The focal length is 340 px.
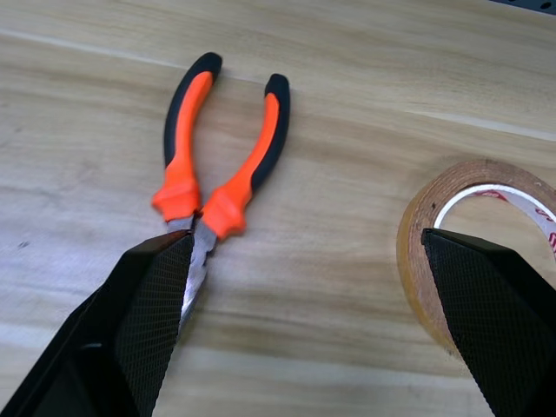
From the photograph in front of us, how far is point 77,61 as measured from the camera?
182 millimetres

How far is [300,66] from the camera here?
0.20 m

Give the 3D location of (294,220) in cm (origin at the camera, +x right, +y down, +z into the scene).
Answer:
(1.1, 0.6, 17.5)

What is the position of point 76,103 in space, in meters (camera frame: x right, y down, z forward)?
(-0.102, -0.055, 0.175)

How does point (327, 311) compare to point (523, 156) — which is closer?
point (327, 311)

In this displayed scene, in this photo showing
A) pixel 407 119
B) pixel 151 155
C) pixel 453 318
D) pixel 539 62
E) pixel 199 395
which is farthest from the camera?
pixel 539 62

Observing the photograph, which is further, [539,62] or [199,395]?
[539,62]

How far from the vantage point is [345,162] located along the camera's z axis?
7.46 inches

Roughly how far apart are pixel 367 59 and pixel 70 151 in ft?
0.58

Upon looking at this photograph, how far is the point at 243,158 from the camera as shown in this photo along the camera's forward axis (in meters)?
0.18

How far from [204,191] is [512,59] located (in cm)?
23.3

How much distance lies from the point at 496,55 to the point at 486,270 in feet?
0.75

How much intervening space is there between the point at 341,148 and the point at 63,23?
169mm

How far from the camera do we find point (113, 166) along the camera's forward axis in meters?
0.17

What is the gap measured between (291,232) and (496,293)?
10.9 cm

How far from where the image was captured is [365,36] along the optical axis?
21.9 cm

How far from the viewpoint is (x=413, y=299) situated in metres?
0.17

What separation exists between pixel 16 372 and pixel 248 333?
0.10 metres

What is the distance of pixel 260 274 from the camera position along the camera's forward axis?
165mm

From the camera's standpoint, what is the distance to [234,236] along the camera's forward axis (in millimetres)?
166

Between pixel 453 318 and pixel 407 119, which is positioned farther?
pixel 407 119

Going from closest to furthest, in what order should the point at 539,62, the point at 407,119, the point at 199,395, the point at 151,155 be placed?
the point at 199,395 → the point at 151,155 → the point at 407,119 → the point at 539,62

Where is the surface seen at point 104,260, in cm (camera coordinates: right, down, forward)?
(-7.8, 2.3, 15.7)
